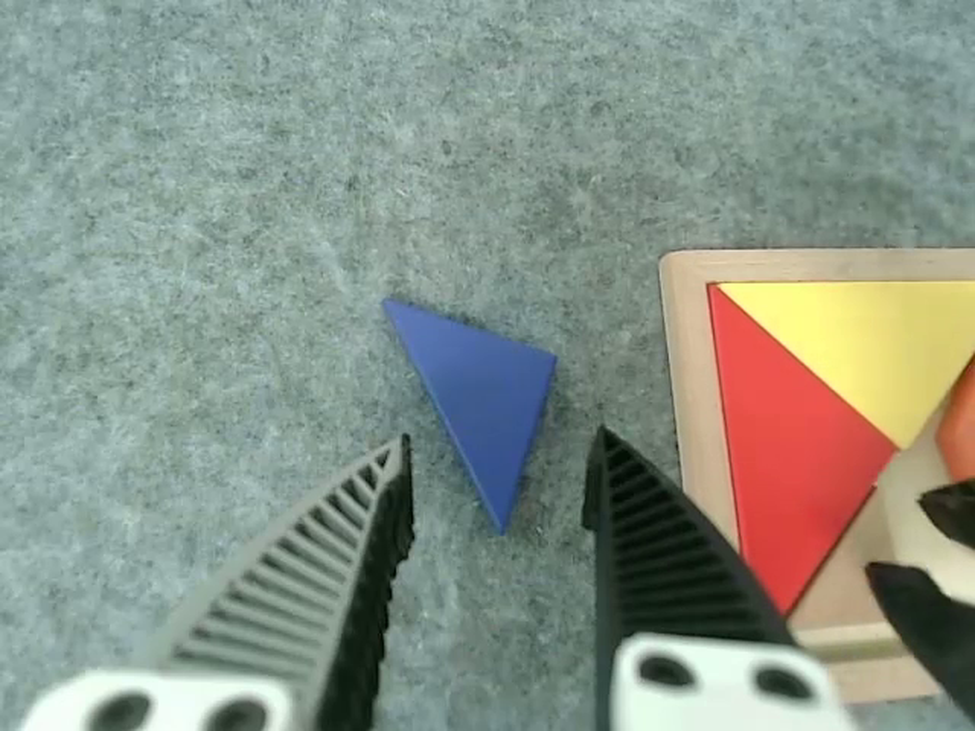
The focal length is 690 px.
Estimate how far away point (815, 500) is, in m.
0.183
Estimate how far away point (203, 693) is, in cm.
7.1
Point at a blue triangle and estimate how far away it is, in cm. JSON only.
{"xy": [476, 399], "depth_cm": 17.4}
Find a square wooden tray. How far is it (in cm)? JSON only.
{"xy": [684, 383], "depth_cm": 18.8}
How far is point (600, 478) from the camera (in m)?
0.118
